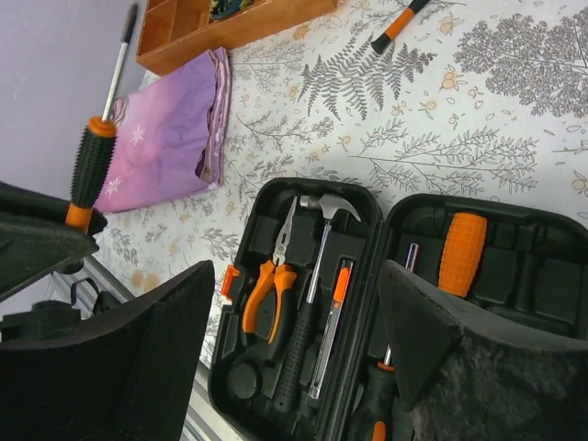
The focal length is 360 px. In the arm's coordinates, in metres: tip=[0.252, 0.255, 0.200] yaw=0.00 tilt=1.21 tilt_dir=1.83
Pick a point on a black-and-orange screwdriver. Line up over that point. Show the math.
Black-and-orange screwdriver: at (98, 138)
Going straight down, the gripper lands at: (428, 294)
Offset right in the image ≈ -0.052 m
Offset up in the image ≈ 0.050 m
Image right, in the arm's axes = (cos(yaw), sin(yaw)) = (cos(0.00), sin(0.00)) = (1.000, 0.000)
Image up, in the arm's axes = (-sin(yaw), cos(yaw)) = (0.000, 1.000)
Move = offset right · image right + offset up · image up = -0.052 · (1.000, 0.000) + 0.050 · (0.000, 1.000) = (-0.052, 0.050) m
New position = tip + move = (0.252, 0.255) + (-0.052, 0.050) = (0.200, 0.305) m
Distance to move = √((-0.052)² + 0.050²) = 0.072 m
Lined up before moving (within 0.02 m)? 0.072 ≥ 0.02, so no
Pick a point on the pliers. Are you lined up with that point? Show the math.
Pliers: at (277, 275)
Going straight down, the gripper lands at: (428, 294)
Offset right in the image ≈ -0.137 m
Offset up in the image ≈ 0.023 m
Image right, in the arm's axes = (cos(yaw), sin(yaw)) = (cos(0.00), sin(0.00)) = (1.000, 0.000)
Image up, in the arm's axes = (-sin(yaw), cos(yaw)) = (0.000, 1.000)
Move = offset right · image right + offset up · image up = -0.137 · (1.000, 0.000) + 0.023 · (0.000, 1.000) = (-0.137, 0.023) m
New position = tip + move = (0.252, 0.255) + (-0.137, 0.023) = (0.115, 0.278) m
Distance to move = √((-0.137)² + 0.023²) = 0.139 m
Lined up (within 0.02 m)? 0.139 ≥ 0.02, so no
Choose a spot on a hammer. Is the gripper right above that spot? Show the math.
Hammer: at (287, 390)
Going straight down, the gripper lands at: (428, 294)
Offset right in the image ≈ -0.130 m
Offset up in the image ≈ -0.085 m
Image right, in the arm's axes = (cos(yaw), sin(yaw)) = (cos(0.00), sin(0.00)) = (1.000, 0.000)
Image up, in the arm's axes = (-sin(yaw), cos(yaw)) = (0.000, 1.000)
Move = offset right · image right + offset up · image up = -0.130 · (1.000, 0.000) + (-0.085) · (0.000, 1.000) = (-0.130, -0.085) m
New position = tip + move = (0.252, 0.255) + (-0.130, -0.085) = (0.122, 0.170) m
Distance to move = √((-0.130)² + (-0.085)²) = 0.155 m
Lined up (within 0.02 m)? 0.155 ≥ 0.02, so no
